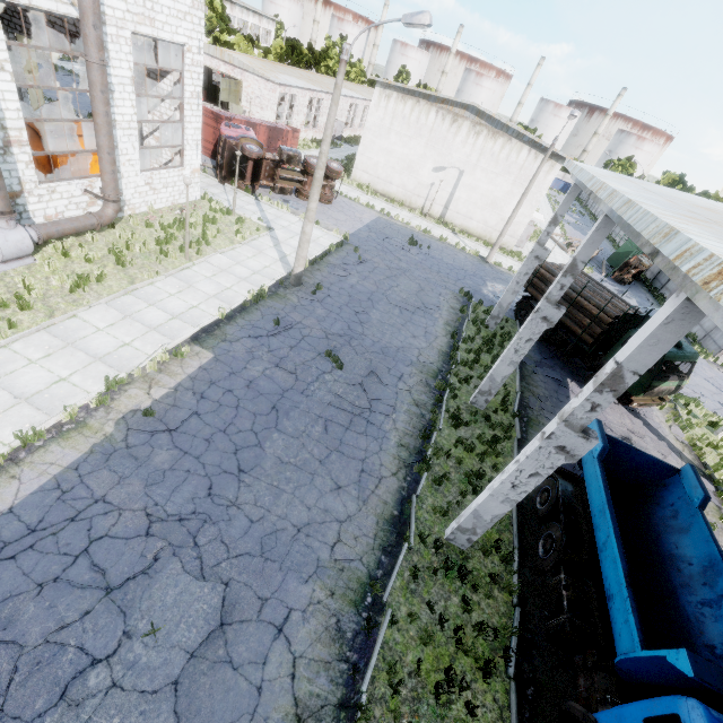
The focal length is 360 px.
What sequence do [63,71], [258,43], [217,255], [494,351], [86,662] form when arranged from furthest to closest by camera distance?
[258,43] → [63,71] → [494,351] → [217,255] → [86,662]

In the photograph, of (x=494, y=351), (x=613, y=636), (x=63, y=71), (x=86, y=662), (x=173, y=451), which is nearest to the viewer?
(x=86, y=662)

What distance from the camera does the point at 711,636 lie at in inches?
289

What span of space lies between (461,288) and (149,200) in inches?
690

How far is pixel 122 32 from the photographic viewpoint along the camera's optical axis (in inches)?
530

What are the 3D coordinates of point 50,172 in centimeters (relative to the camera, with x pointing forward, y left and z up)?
(1582, 1362, 828)

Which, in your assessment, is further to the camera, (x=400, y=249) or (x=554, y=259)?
(x=554, y=259)

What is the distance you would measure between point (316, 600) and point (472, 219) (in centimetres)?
3236

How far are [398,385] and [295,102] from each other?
3771 cm

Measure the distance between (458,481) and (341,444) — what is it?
12.5 feet

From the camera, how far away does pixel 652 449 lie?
626 inches

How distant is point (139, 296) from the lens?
517 inches

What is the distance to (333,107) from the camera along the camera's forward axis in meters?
12.6

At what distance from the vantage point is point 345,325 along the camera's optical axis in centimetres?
1578

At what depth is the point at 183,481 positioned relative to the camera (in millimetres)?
8664

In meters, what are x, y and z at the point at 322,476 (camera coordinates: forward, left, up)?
(9.91, 1.07, -3.14)

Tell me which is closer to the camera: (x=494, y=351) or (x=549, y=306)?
(x=549, y=306)

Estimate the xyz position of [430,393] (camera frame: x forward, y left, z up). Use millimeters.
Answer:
(14070, -2704, -1253)

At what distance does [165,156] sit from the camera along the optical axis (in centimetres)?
2006

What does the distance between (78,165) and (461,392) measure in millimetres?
20161

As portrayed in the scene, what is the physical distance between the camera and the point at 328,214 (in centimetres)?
2583

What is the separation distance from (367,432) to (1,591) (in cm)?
855

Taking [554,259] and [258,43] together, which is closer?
[554,259]
